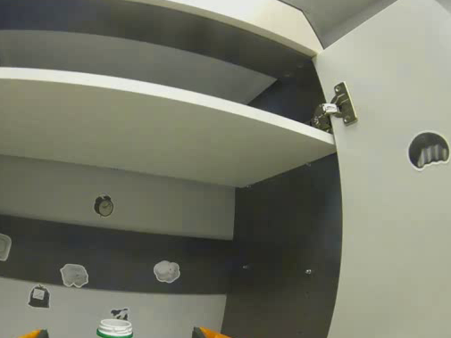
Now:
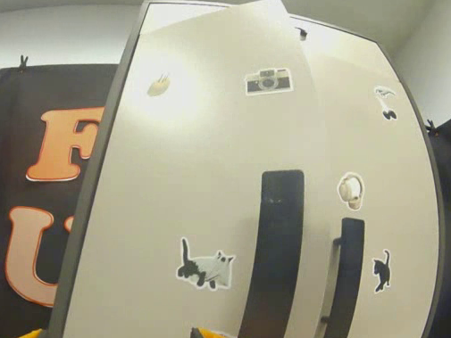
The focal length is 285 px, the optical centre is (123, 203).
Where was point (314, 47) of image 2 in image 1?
[210, 2]
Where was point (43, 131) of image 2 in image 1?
out of view
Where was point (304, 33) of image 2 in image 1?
out of view
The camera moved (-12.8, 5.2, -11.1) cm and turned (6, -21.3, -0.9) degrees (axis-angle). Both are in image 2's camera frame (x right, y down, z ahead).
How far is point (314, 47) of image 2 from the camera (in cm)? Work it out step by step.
Match in image 1: (210, 2)
Lens distortion: too large to triangulate
Depth ~ 33.6 cm
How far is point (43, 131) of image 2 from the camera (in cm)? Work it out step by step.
Match in image 1: out of view, so can't triangulate
Depth ~ 94.9 cm
